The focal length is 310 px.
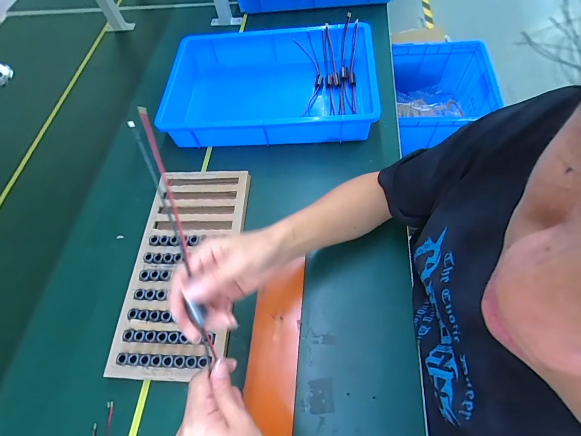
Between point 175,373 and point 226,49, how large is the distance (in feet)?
2.17

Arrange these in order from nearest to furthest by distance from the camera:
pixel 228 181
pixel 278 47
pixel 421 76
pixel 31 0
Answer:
pixel 228 181 < pixel 278 47 < pixel 31 0 < pixel 421 76

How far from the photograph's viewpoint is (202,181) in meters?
0.58

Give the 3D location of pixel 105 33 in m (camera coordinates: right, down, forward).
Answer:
(-0.495, -0.495, 0.822)

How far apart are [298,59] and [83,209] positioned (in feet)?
1.86

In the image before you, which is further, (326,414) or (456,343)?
(326,414)

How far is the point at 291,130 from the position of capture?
58.4 centimetres

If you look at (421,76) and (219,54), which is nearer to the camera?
(219,54)

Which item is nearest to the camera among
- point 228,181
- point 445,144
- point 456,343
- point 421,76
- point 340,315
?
point 456,343

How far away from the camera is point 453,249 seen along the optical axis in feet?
1.08

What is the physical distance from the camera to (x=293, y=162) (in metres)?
0.62

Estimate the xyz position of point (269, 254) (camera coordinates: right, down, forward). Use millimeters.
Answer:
(-23, 41, 343)

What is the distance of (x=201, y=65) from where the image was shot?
69.4 cm

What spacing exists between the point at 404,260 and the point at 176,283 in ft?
1.15

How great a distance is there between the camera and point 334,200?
0.42 meters

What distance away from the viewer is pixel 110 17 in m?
0.80

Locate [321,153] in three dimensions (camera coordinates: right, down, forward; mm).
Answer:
(63, -131, 630)

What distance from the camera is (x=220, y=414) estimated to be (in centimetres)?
28.1

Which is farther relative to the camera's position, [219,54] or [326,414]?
[219,54]

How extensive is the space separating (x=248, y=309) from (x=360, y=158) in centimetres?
36.3

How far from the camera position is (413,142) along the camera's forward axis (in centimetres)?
106.2

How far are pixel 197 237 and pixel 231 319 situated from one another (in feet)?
0.80

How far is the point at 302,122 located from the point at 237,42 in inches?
11.48
